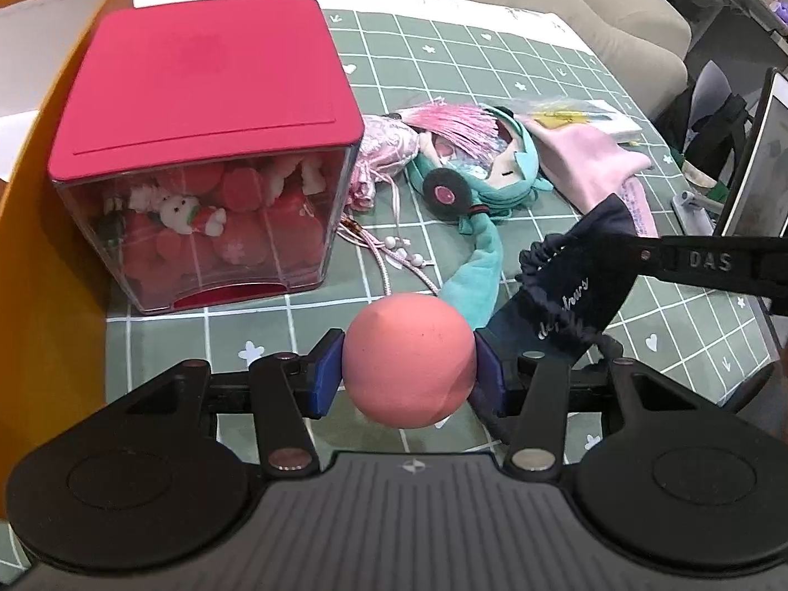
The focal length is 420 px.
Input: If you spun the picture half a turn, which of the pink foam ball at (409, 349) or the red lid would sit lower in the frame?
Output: The red lid
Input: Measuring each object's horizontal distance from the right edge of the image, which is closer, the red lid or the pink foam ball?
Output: The pink foam ball
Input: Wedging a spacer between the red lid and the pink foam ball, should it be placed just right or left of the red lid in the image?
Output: Right
